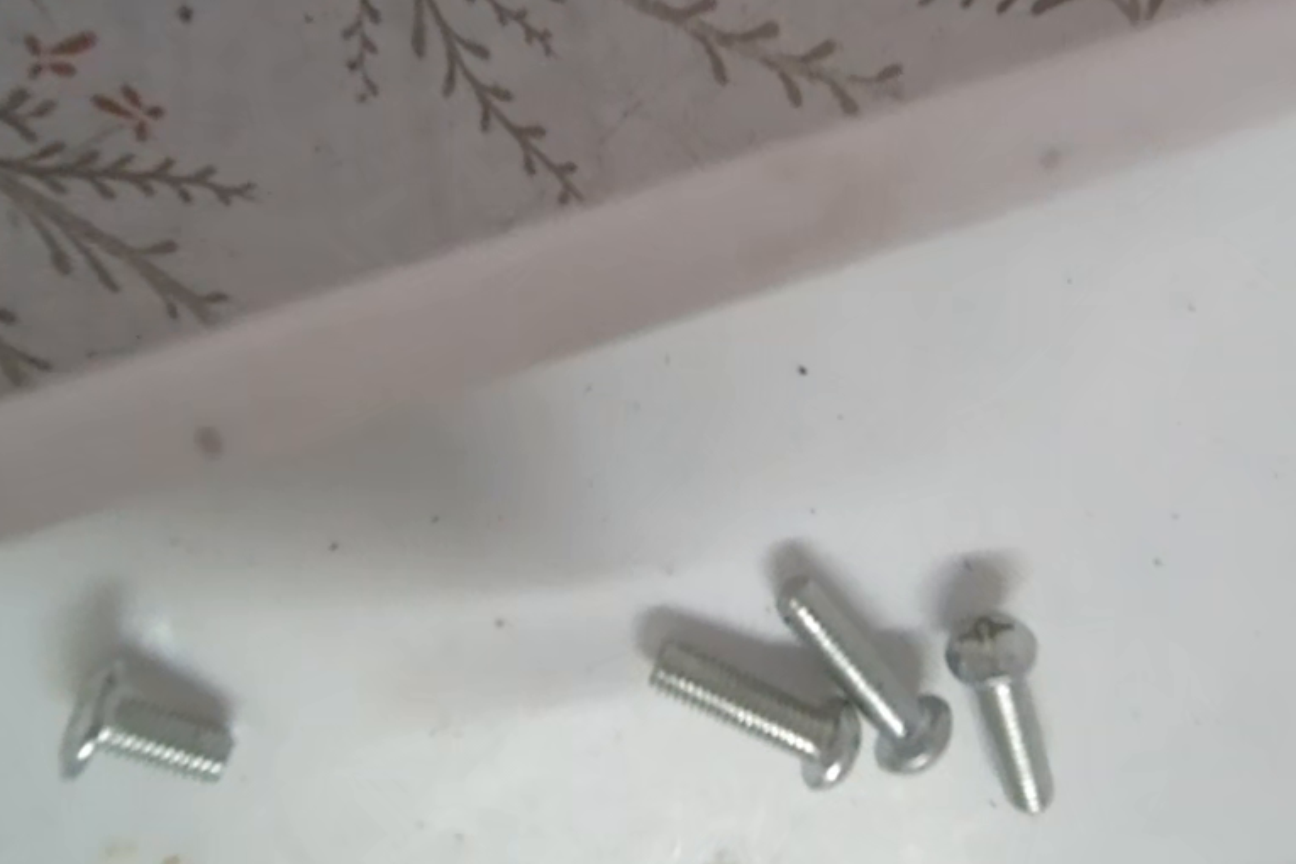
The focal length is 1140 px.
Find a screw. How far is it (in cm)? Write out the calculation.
Location: (695, 678)
Endpoints: (650, 676), (854, 755)
Apparent size = sqrt((854 - 650)^2 + (755 - 676)^2) = 219 px
Actual size ≈ 2.4 cm
Depth = focal length * actual size / apparent size = 1140 * 2.4 / 219 = 12.5 cm
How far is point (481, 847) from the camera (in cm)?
12.5
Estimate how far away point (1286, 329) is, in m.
0.12
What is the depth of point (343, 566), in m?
0.12
